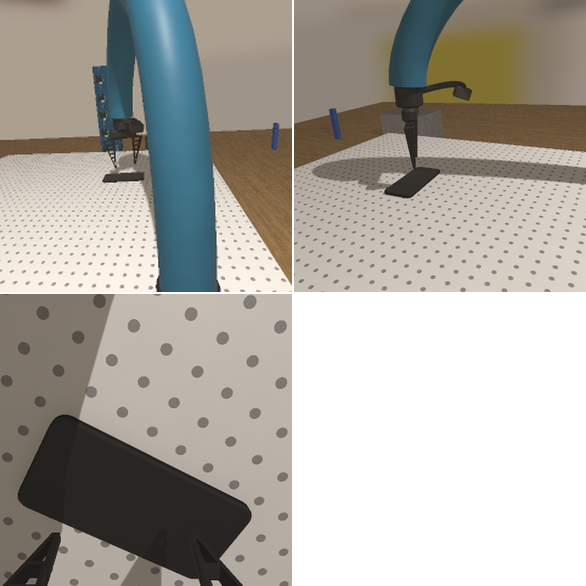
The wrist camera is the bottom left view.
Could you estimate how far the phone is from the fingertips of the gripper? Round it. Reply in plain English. Measured at the fingertips, my distance to the phone is 4 centimetres.
